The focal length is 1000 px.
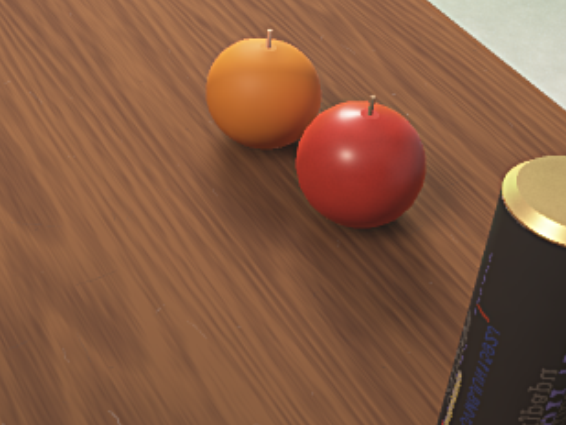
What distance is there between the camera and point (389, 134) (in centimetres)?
49.2

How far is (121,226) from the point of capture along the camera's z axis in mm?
511

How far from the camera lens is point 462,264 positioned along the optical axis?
20.06 inches

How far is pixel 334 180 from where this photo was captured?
0.490m

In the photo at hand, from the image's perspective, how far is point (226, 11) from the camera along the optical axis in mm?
704

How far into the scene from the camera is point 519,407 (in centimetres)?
36.3
